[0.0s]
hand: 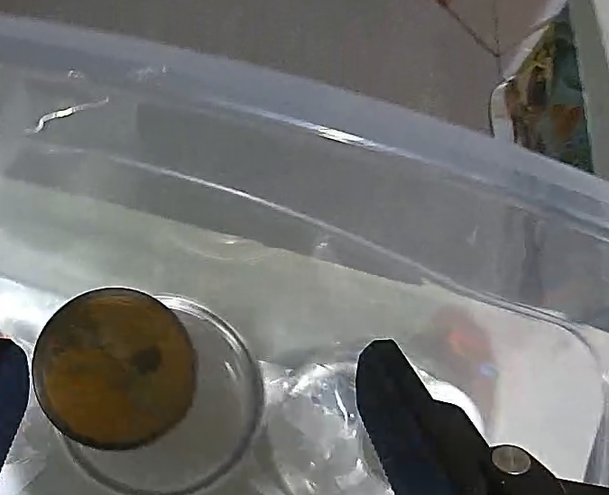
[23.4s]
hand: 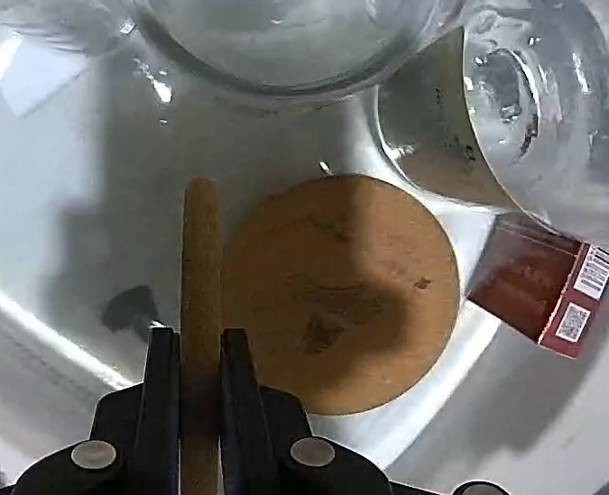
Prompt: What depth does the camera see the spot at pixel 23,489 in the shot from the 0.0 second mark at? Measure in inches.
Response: 10.5

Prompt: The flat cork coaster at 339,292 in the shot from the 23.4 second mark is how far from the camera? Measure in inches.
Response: 8.3

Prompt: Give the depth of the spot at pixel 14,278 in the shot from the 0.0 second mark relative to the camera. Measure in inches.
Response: 11.8

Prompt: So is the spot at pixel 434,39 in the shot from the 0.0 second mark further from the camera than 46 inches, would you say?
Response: No.

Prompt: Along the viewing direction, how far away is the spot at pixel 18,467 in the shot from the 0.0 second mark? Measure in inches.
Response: 10.6

